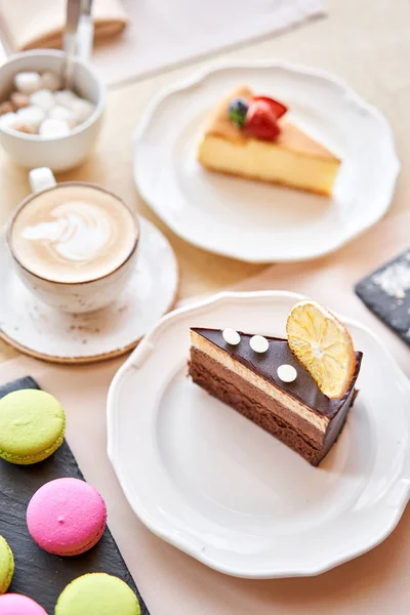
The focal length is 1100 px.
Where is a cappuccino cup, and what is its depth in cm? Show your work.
Pixel: (73, 243)
Edge pixels: (31, 171), (108, 303)
Size in pixels = √((108 - 31)² + (303 - 171)²) = 153 px
Actual size ≈ 10.1 cm
Depth = focal length · actual size / size in pixels = 1100 · 10.1 / 153 = 72.6 cm
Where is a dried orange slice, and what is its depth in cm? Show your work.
Pixel: (322, 346)
Edge pixels: (299, 301), (344, 392)
Size in pixels = √((344 - 299)² + (392 - 301)²) = 102 px
Actual size ≈ 6.1 cm
Depth = focal length · actual size / size in pixels = 1100 · 6.1 / 102 = 65.8 cm
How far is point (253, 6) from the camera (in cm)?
95.8
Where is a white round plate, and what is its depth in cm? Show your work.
Pixel: (259, 203)
Edge pixels: (134, 164), (399, 168)
Size in pixels = √((399 - 134)² + (168 - 164)²) = 265 px
Actual size ≈ 20.2 cm
Depth = focal length · actual size / size in pixels = 1100 · 20.2 / 265 = 83.8 cm
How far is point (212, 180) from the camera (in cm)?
84.1
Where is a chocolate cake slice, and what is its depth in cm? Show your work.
Pixel: (269, 390)
Edge pixels: (191, 340), (340, 431)
Size in pixels = √((340 - 191)² + (431 - 340)²) = 175 px
Actual size ≈ 11.0 cm
Depth = focal length · actual size / size in pixels = 1100 · 11.0 / 175 = 69.1 cm
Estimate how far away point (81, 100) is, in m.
0.83
